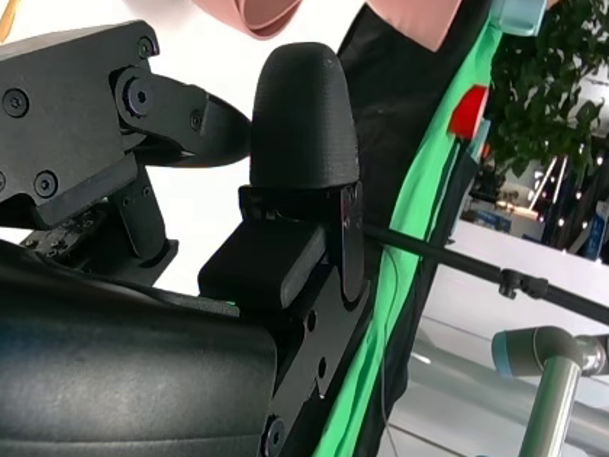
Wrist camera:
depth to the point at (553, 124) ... 346 cm
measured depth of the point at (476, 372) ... 188 cm
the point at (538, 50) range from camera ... 352 cm
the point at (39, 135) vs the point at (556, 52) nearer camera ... The point at (39, 135)
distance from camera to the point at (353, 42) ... 96 cm
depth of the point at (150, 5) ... 30 cm
